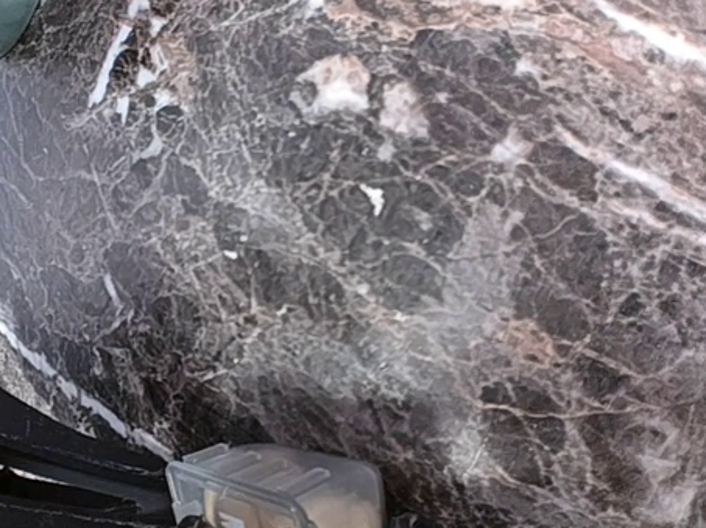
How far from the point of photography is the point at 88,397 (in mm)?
146

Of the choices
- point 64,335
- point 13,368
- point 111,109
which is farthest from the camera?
point 13,368

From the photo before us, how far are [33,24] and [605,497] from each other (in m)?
0.207

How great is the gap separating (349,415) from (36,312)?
0.396 feet

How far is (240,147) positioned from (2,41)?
120 mm

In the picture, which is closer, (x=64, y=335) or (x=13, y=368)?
(x=64, y=335)

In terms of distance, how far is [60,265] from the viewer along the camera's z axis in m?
0.147

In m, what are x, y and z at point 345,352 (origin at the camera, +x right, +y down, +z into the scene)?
(-0.001, 0.017, 0.099)

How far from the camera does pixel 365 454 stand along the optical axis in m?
0.099

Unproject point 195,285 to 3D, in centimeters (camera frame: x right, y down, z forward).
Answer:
(-3.6, 0.5, 11.7)

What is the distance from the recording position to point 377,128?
0.302 feet

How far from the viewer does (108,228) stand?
132 millimetres

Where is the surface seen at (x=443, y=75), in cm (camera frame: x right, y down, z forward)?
(1.6, -3.1, 8.5)

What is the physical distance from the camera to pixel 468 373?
0.088 meters

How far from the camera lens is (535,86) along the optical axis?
7.8cm

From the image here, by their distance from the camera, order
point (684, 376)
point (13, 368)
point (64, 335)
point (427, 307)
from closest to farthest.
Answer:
point (684, 376), point (427, 307), point (64, 335), point (13, 368)

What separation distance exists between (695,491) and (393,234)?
68 millimetres

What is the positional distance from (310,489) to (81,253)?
0.100 metres

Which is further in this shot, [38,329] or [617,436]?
[38,329]

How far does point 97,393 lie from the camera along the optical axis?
0.143 m

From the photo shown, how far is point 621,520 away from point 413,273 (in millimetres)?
57

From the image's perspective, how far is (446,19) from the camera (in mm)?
84

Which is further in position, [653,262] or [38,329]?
[38,329]
